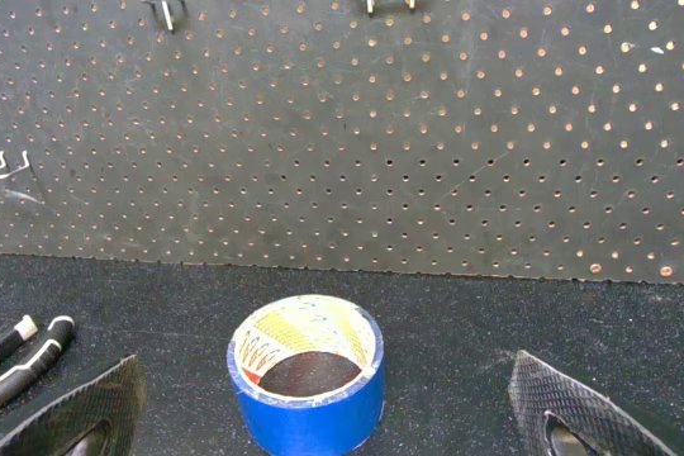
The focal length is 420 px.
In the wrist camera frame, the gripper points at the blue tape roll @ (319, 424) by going down.
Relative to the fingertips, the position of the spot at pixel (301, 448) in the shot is lower.
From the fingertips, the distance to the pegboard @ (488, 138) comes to 10.3in.
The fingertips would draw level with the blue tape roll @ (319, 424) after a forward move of 2.6in.
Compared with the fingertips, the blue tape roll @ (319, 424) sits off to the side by 0.2in to the left.
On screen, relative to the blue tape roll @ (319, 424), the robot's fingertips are higher.
